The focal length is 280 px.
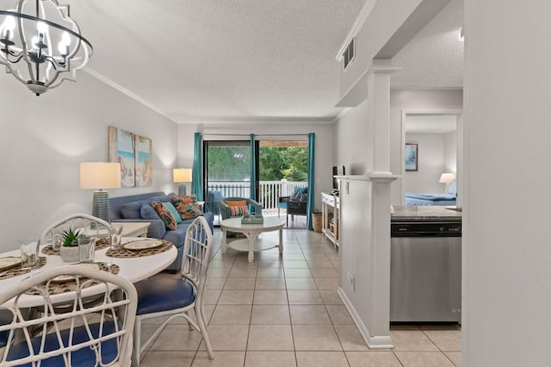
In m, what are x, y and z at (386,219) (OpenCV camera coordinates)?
(0.80, 0.26, 2.05)

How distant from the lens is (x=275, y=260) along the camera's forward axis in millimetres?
4158

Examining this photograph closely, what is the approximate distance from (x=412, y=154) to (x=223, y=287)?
241 inches

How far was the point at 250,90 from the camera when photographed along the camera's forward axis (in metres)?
4.24

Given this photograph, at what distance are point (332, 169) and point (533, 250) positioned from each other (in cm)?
588

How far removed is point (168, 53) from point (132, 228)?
76.8 inches

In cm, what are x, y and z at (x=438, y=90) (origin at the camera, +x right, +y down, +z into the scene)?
(211, -120, 370)

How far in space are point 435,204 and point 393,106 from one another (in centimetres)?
244

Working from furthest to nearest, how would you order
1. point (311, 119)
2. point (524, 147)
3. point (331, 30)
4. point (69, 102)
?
point (311, 119), point (69, 102), point (331, 30), point (524, 147)

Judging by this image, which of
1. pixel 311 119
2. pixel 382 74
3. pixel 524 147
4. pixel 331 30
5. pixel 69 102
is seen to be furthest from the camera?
pixel 311 119

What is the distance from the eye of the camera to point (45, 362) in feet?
3.73

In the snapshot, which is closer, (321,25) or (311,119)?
(321,25)

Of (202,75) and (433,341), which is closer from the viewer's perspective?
(433,341)

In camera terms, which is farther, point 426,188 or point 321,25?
point 426,188

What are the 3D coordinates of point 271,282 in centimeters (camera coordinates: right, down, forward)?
(-4, 116, 331)

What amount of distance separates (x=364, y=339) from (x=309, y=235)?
148 inches

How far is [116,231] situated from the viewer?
197 cm

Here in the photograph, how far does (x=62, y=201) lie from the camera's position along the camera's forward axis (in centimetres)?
302

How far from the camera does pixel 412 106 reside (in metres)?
3.68

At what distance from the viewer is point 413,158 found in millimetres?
7304

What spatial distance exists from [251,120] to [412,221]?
15.5ft

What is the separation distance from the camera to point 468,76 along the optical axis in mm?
969

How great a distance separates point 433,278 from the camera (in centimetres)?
235
